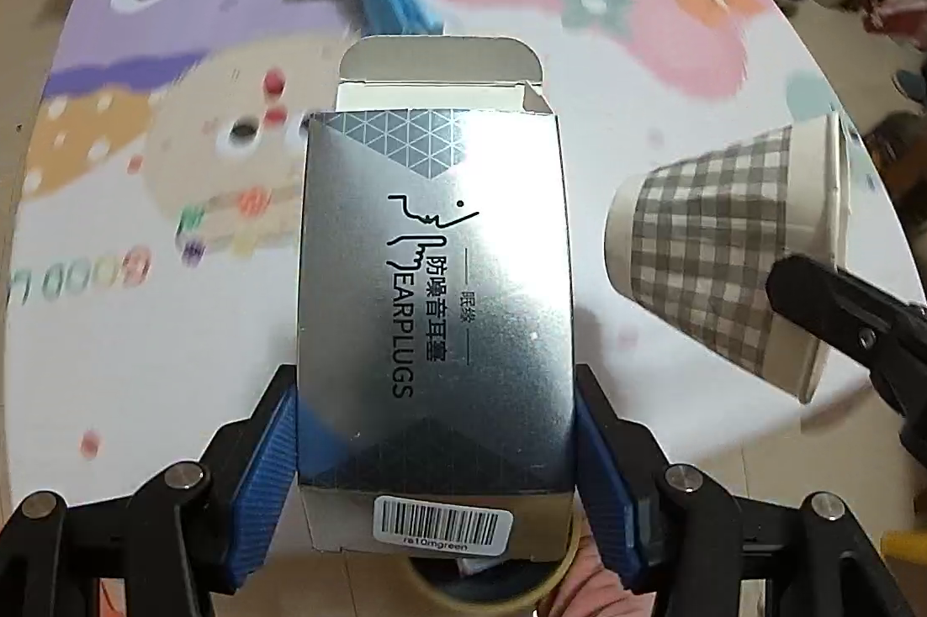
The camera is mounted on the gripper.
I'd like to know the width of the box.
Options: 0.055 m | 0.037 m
0.055 m
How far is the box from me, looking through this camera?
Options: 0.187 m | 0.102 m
0.102 m
